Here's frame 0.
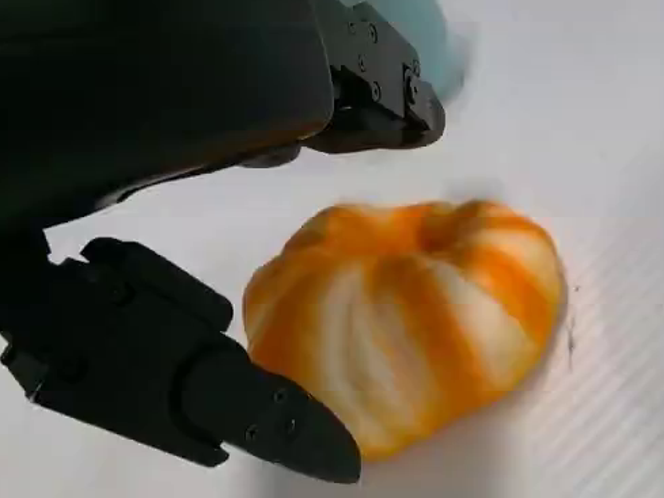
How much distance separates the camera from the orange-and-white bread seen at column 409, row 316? 0.15 m
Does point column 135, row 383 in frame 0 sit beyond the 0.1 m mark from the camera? No
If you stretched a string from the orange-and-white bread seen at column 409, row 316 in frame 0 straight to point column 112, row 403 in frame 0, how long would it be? 0.09 m
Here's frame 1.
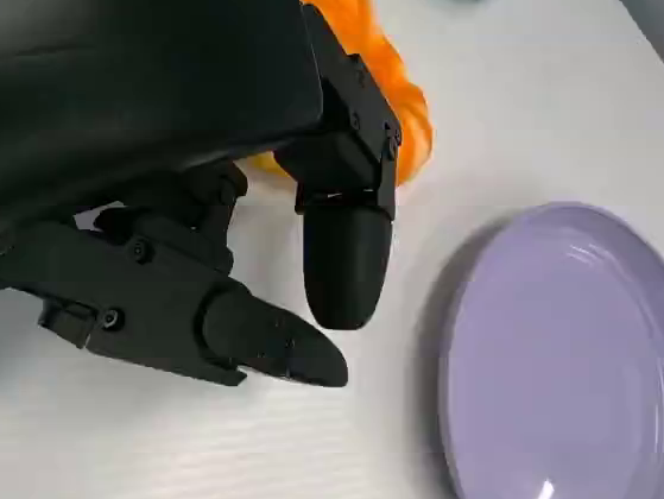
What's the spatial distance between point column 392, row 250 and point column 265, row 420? 0.09 m
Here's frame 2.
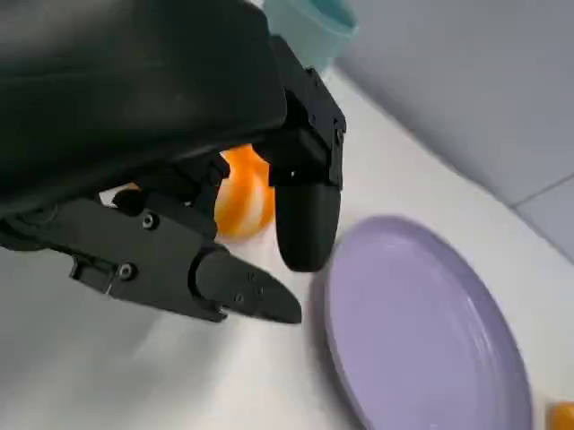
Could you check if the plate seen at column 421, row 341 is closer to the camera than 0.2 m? No
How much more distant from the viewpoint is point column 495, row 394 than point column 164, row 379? 0.11 m
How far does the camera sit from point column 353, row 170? 0.34 m
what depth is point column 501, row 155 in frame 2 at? 0.48 m
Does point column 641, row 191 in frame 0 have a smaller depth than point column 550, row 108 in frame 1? Yes
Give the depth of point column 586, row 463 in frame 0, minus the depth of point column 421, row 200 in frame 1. -0.10 m
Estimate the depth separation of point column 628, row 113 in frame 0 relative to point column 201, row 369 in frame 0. 0.12 m
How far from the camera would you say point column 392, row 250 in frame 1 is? 0.22 m
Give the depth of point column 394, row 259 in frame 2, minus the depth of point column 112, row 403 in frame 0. 0.22 m
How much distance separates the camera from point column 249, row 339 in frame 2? 0.20 m
